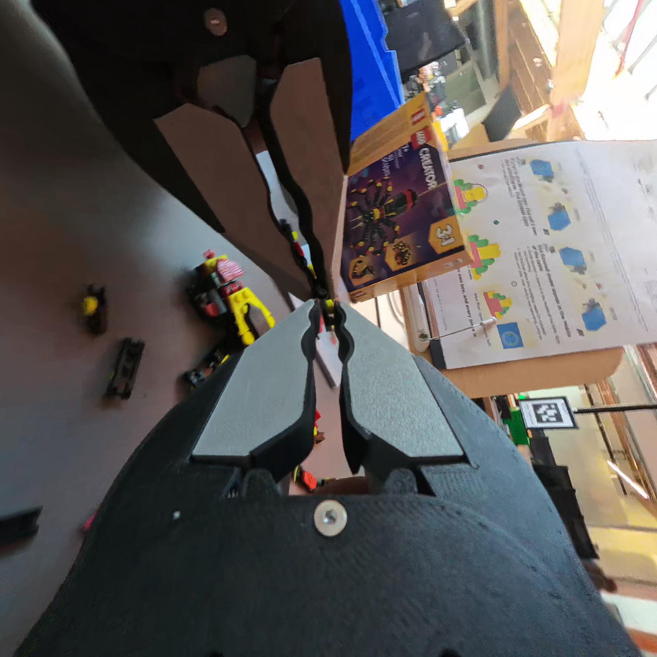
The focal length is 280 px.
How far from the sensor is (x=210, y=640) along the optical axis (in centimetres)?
3.7

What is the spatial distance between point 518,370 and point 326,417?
0.780 ft

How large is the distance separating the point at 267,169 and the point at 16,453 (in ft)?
0.869

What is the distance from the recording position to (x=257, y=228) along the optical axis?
0.119 m

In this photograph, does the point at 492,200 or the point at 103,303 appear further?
the point at 492,200

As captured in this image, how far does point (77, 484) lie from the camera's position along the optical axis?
10.8 cm

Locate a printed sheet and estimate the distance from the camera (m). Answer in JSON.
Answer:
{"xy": [554, 248], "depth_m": 0.346}

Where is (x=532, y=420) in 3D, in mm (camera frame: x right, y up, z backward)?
(1498, -673, -2019)

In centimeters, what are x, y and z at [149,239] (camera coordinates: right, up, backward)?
(-10.1, 5.0, -15.5)

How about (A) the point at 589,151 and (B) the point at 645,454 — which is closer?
(A) the point at 589,151

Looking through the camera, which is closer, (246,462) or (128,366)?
(246,462)

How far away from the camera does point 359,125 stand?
395mm

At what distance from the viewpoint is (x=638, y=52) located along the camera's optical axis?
4.361m

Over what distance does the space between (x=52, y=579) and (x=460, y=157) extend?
52.2 cm

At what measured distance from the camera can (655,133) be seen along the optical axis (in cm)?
423.5

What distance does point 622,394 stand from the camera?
475.2 centimetres

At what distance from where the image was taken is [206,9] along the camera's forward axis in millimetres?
84

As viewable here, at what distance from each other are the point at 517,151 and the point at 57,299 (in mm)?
513
